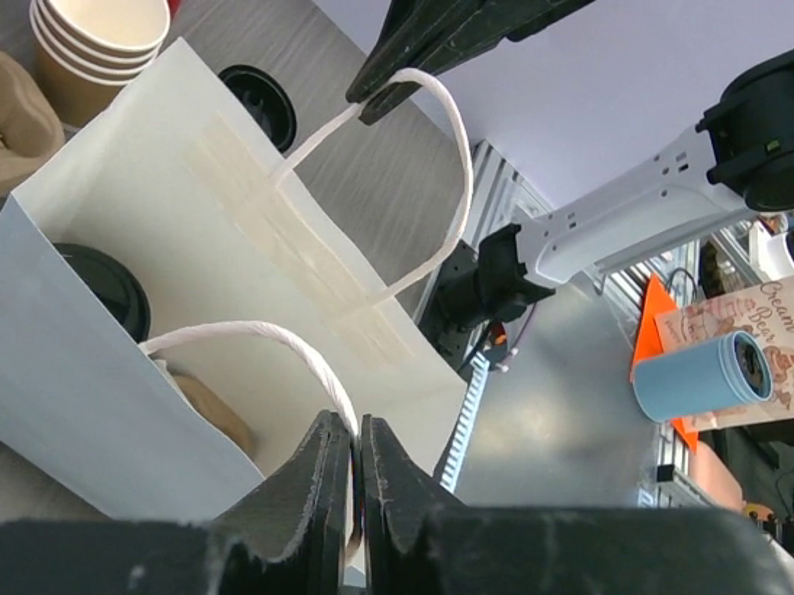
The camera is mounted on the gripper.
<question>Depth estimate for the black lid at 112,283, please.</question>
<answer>It's roughly 33.6 cm from the lens.</answer>
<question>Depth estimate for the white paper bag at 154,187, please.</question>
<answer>It's roughly 31.2 cm from the lens.</answer>
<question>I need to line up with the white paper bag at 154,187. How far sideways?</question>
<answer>Just about 11.0 cm to the left.</answer>
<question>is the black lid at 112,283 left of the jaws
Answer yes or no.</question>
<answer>Yes.</answer>
